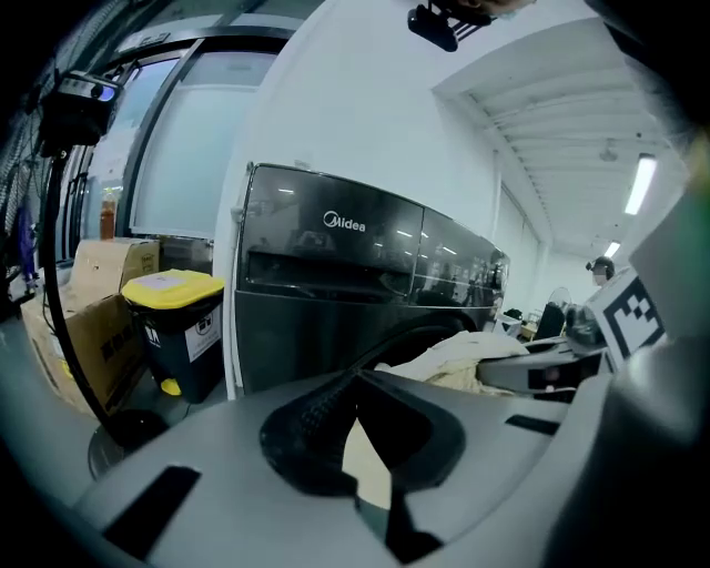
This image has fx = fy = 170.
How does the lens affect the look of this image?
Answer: It gives a strong fisheye distortion, with curved lines and dark corners.
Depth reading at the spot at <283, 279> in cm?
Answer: roughly 16.4 cm
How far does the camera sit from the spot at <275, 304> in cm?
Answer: roughly 16.4 cm
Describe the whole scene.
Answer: A gripper with dark fingers is in the foreground, facing a dark front-loading appliance with pale fabric at its round opening. To the left are a black bin with a yellow lid, cardboard boxes with a bottle on top, and tall windows. To the right, a white room with ceiling lights stretches back, with a person in the distance.
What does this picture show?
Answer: A wide-angle view from a gripper in front of a dark Midea washing machine, with pale cloth at its opening and a bin and cardboard boxes off to the left.
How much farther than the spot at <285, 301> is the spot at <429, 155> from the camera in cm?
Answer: roughly 81.7 cm
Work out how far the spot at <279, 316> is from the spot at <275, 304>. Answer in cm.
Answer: roughly 1.4 cm
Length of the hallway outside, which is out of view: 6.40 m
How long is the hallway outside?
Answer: The hallway outside is 6.40 m long.
